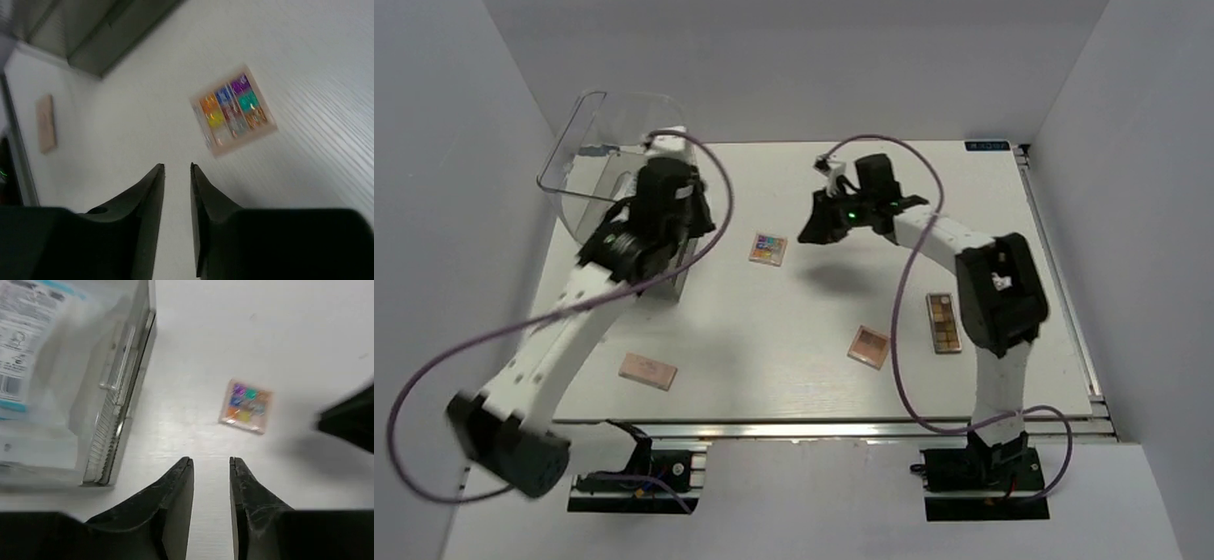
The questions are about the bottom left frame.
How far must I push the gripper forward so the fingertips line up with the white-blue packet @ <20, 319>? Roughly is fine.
14 cm
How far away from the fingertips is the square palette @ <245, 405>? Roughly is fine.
32 cm
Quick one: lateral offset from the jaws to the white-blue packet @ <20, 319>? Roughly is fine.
16 cm to the left
